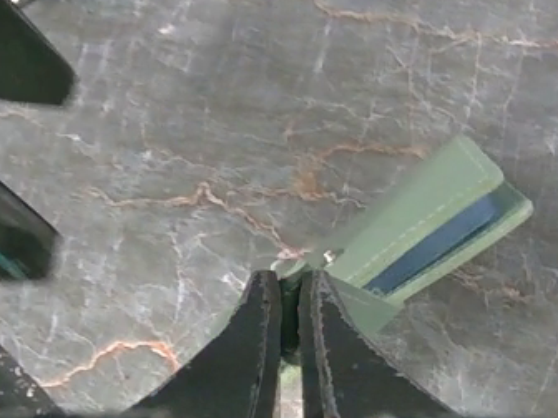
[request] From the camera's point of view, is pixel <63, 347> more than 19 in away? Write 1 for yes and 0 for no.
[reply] 0
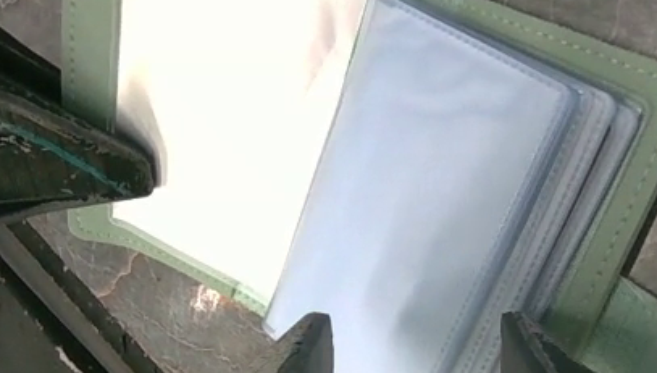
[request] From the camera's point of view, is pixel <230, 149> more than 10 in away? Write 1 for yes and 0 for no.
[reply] 0
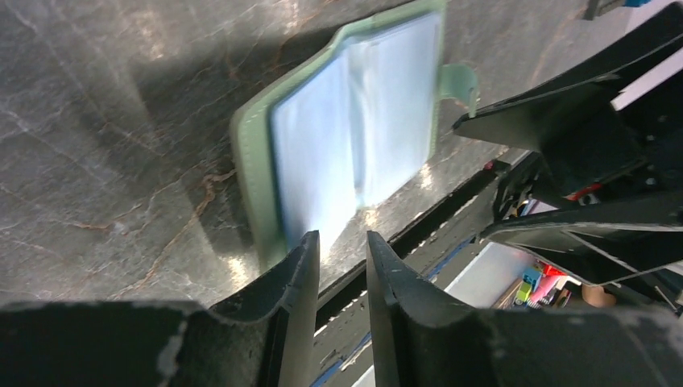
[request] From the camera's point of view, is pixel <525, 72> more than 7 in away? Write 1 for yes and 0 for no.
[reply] 1
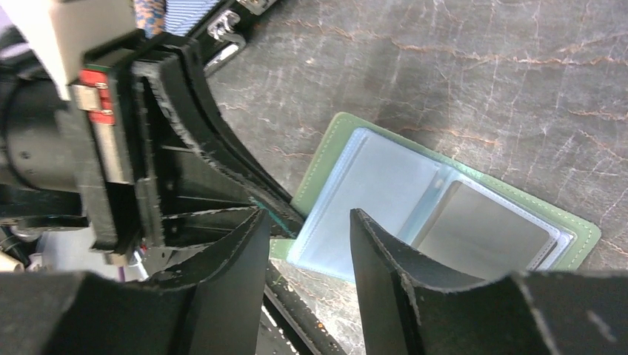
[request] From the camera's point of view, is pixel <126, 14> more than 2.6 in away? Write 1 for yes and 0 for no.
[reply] 1
